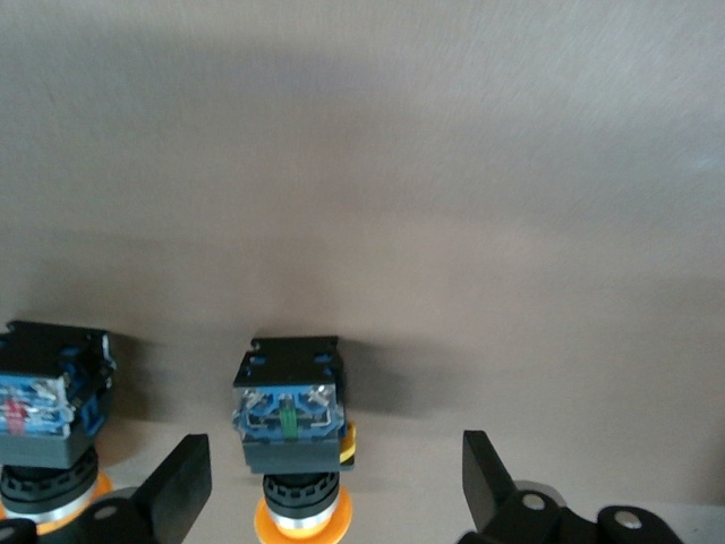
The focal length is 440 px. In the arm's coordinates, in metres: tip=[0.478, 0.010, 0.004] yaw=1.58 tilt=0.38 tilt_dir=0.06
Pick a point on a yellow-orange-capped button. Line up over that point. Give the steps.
Yellow-orange-capped button: pixel (291, 418)
Where the gripper would land: (338, 442)
Error right in the picture ~ -0.014 m
Error up in the picture ~ 0.023 m
Picture right, in the arm's axes = (cos(yaw), sin(yaw)) = (cos(1.58), sin(1.58)) = (-0.009, 1.000)
Picture up, in the arm's axes = (-sin(yaw), cos(yaw)) = (-1.000, -0.009)
Move = error right * picture right + error up * picture up = -0.014 * (-0.009, 1.000) + 0.023 * (-1.000, -0.009) = (-0.023, -0.014) m
Target = tip + move = (0.478, 0.010) + (-0.023, -0.014) = (0.455, -0.004) m
Distance to move = sqrt((-0.023)**2 + (-0.014)**2) = 0.027 m
Lined up before the move (within 0.02 m)? 0.027 >= 0.02, so no
